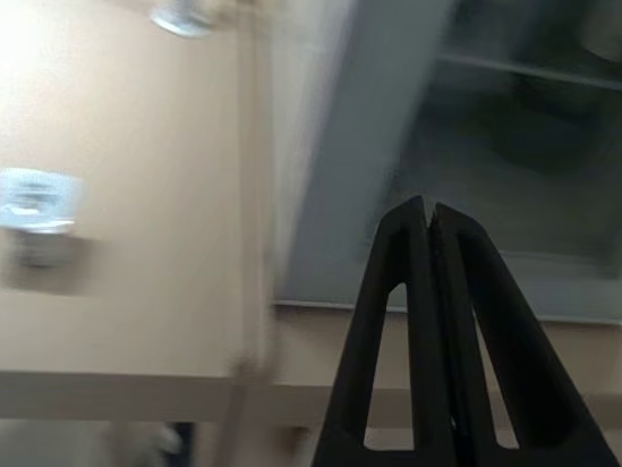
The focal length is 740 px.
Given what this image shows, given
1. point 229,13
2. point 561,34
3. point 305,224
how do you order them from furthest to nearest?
point 229,13 → point 561,34 → point 305,224

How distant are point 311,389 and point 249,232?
0.16 metres

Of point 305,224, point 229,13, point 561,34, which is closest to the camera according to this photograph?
point 305,224

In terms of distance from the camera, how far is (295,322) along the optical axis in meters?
0.66

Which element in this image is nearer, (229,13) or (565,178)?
(565,178)

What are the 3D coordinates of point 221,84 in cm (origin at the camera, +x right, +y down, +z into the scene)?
(-10.1, -16.9, 85.4)

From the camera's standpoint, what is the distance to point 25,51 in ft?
2.71

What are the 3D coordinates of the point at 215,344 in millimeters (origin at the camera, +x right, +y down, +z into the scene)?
(-80, 94, 626)

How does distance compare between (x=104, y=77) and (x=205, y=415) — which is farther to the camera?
(x=104, y=77)

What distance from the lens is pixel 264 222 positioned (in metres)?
0.70

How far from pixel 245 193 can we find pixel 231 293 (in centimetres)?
12.0

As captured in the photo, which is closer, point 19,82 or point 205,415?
point 205,415

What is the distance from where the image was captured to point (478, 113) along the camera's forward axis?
807 millimetres

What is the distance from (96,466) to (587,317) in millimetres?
606

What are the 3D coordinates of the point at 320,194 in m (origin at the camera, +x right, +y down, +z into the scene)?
(0.007, -0.029, 0.553)

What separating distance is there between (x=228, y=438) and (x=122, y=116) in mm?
349

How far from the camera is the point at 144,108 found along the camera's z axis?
0.80 m

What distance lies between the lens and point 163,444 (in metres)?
0.96

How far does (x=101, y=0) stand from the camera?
917 mm

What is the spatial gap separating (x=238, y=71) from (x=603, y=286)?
46.9cm

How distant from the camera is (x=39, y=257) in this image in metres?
0.64

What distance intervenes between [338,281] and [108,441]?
0.44 m

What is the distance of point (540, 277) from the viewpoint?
65.3 cm
